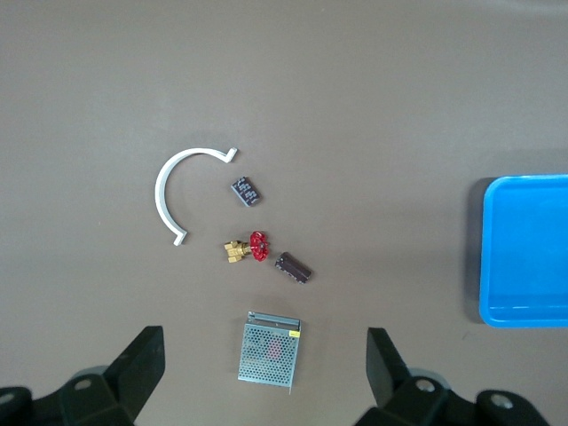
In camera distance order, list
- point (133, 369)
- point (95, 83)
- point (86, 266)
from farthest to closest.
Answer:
1. point (86, 266)
2. point (95, 83)
3. point (133, 369)

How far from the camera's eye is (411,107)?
583 millimetres

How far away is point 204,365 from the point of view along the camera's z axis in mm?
659

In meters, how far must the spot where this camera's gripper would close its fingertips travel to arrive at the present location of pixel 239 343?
0.524

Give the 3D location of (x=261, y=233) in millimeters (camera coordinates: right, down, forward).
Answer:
(-44, 30, 600)

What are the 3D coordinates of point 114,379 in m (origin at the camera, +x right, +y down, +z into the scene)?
(-0.058, 0.054, 0.114)

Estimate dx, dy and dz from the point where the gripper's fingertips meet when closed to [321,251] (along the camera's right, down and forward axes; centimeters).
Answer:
(7.3, 0.0, 45.7)

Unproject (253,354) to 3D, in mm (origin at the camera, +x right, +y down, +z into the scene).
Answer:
(-59, 245, 610)

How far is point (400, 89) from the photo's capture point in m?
0.579

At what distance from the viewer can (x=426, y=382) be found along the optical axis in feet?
0.345

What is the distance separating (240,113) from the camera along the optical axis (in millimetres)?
595

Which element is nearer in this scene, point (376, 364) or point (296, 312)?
point (376, 364)

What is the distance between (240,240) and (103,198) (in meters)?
0.263

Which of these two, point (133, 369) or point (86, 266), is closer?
point (133, 369)

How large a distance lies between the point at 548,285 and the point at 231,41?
0.702m

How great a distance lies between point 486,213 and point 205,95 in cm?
51.6

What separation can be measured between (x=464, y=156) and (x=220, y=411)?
658 millimetres

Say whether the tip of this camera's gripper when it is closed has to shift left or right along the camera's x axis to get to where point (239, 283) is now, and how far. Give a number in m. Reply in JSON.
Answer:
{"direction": "left", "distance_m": 0.078}

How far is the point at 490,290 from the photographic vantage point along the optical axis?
614mm

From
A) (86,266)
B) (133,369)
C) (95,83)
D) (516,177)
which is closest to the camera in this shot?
(133,369)

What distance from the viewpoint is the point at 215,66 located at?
23.08 inches

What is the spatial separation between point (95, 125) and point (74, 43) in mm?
142

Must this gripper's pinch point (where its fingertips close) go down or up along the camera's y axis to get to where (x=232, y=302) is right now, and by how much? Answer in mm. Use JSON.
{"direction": "down", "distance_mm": 97}

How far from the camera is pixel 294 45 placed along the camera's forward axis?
22.72 inches

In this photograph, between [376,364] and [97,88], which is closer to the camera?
[376,364]

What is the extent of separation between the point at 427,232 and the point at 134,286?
0.546 m

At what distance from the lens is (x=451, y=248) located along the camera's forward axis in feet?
2.005
